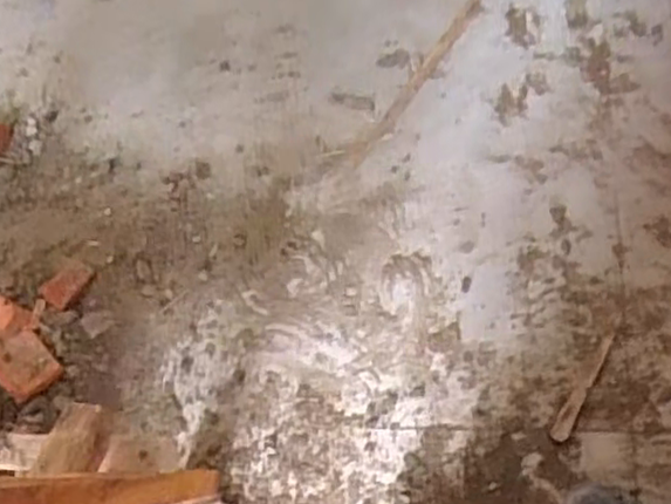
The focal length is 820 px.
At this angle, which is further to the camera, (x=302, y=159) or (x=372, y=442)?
(x=302, y=159)

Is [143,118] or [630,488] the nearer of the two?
[630,488]

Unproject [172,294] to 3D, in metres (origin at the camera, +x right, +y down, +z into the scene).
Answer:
(-0.246, 0.065, 1.254)

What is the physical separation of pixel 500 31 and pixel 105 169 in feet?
2.23

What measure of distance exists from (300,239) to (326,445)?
31.4 centimetres

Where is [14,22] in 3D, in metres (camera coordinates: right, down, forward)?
(-0.523, -0.374, 1.367)

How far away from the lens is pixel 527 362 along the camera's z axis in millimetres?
1203

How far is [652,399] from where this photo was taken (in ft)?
3.86

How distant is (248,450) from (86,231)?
416 mm

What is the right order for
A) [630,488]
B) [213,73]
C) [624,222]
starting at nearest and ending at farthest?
1. [630,488]
2. [624,222]
3. [213,73]

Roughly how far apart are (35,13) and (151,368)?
61.7 cm

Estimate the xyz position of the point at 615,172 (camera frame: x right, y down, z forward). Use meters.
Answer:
(0.444, -0.125, 1.280)

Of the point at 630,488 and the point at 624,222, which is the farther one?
the point at 624,222

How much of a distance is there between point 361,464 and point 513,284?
350mm

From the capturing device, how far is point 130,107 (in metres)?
1.35

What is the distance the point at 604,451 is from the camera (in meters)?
1.15

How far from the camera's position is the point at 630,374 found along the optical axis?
3.875ft

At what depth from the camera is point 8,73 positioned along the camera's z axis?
1.38m

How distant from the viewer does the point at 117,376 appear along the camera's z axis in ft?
3.99

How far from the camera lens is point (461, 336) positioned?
1220 mm

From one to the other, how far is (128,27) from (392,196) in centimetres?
52.7

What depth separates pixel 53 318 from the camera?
122.0 cm

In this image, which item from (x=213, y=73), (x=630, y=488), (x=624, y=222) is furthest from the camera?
(x=213, y=73)
